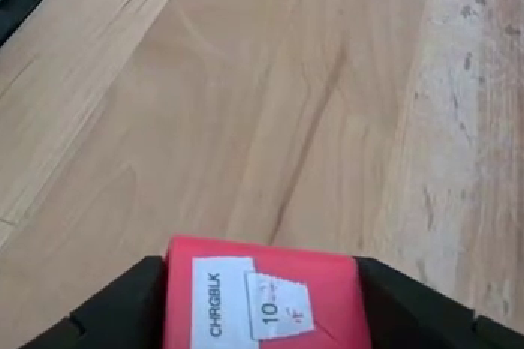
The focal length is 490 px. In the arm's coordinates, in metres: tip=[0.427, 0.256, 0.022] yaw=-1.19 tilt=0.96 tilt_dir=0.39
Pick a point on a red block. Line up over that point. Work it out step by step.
Red block: at (267, 327)
Going straight down, the gripper lands at: (252, 273)
Offset right in the picture: about 0.000 m
Offset up in the picture: about -0.018 m
Picture right, in the arm's axes = (cos(yaw), sin(yaw)) = (cos(-1.19), sin(-1.19)) = (0.372, -0.928)
Picture up, in the arm's axes = (-sin(yaw), cos(yaw)) = (0.928, 0.372)
Move = offset right * picture right + offset up * picture up = 0.000 * (0.372, -0.928) + (-0.018) * (0.928, 0.372) = (-0.017, -0.007) m
Target = tip + move = (0.427, 0.256) + (-0.017, -0.007) = (0.410, 0.249) m
Length of the move = sqrt((-0.017)^2 + (-0.007)^2) = 0.018 m
Already lined up (within 0.02 m)? 0.018 < 0.02, so yes
